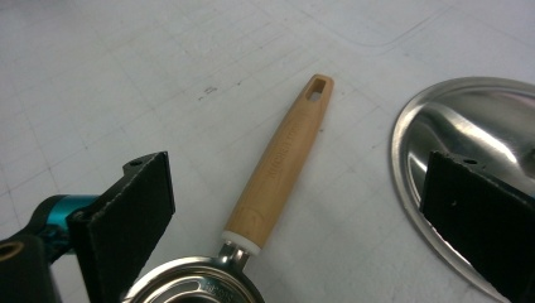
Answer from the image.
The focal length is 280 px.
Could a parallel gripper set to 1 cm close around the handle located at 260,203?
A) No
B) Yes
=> A
